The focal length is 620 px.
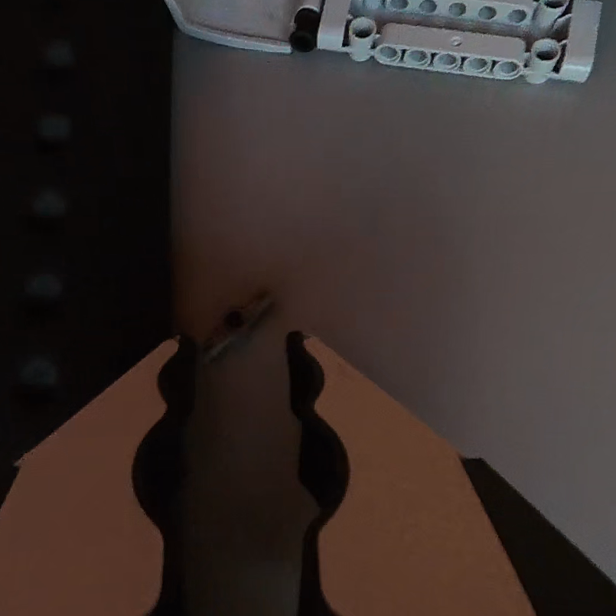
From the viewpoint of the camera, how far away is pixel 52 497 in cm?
8.2

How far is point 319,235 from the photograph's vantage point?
0.561 feet

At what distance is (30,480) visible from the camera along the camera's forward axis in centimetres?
8.5

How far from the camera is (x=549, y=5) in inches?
7.42

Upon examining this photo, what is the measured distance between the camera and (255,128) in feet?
0.599
